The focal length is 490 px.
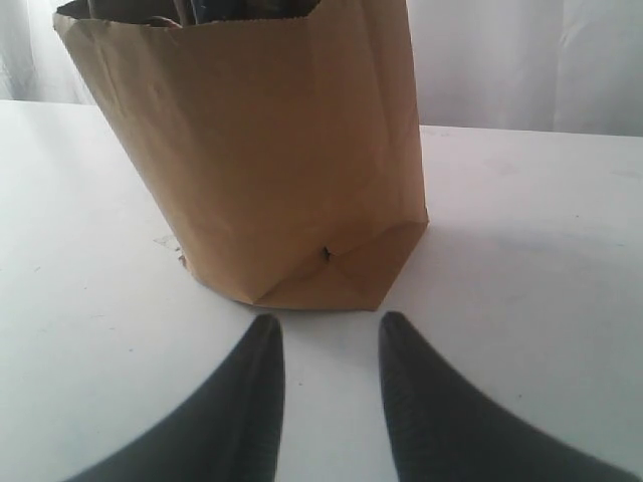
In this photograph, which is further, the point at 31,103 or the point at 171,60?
the point at 31,103

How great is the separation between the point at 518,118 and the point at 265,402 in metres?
0.722

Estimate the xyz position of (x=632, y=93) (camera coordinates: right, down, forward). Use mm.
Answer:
(403, -163, 645)

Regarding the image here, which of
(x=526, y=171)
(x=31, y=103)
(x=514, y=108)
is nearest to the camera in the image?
(x=526, y=171)

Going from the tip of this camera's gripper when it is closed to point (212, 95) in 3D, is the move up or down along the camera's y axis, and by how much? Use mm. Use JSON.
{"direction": "up", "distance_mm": 101}

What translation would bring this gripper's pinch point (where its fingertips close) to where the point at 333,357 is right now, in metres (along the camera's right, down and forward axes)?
(0.008, 0.066, 0.236)

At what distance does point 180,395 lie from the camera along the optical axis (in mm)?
343

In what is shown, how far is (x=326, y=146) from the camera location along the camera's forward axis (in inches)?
12.38

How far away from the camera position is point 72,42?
0.296 meters

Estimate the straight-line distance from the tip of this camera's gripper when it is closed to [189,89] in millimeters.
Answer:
194

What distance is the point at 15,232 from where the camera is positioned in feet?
1.869

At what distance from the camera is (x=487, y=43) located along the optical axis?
2.292 ft

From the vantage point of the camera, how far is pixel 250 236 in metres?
0.346

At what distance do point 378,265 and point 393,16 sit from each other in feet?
0.663

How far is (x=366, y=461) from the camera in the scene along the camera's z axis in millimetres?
287

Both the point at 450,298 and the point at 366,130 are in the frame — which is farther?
the point at 450,298

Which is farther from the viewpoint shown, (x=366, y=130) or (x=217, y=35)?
(x=366, y=130)

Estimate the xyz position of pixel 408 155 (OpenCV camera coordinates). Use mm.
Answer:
(70, -52, 396)

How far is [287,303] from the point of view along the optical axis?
39.7cm

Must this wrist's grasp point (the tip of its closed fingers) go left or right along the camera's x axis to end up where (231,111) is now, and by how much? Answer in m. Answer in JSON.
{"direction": "left", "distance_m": 0.051}

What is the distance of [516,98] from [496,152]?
0.154 meters

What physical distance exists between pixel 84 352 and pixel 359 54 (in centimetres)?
30.0

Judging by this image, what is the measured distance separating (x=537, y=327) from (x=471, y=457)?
0.333m

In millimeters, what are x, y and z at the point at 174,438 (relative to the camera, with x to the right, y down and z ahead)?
(-21, 31, 71)

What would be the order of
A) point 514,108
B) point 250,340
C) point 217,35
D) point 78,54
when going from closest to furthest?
point 250,340
point 217,35
point 78,54
point 514,108

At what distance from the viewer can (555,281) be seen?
1.315ft

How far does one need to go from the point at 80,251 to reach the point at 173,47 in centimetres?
34.2
